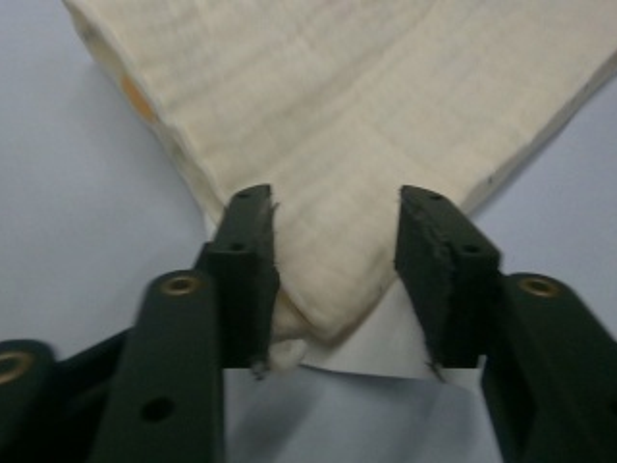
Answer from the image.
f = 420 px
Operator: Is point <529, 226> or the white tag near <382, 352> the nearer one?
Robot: the white tag near <382, 352>
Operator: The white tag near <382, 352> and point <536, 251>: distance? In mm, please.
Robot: ~66 mm
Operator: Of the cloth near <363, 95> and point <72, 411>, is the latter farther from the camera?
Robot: no
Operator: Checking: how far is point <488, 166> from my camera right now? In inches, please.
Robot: ~5.6 in
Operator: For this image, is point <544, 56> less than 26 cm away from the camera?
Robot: yes
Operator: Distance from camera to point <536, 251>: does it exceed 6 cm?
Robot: yes
